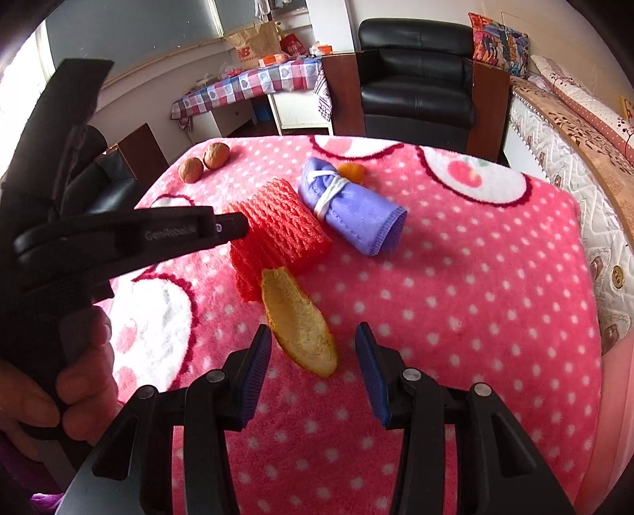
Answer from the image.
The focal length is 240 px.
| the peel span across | 26 mm |
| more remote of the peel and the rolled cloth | the rolled cloth |
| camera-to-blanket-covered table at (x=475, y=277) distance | 130 mm |
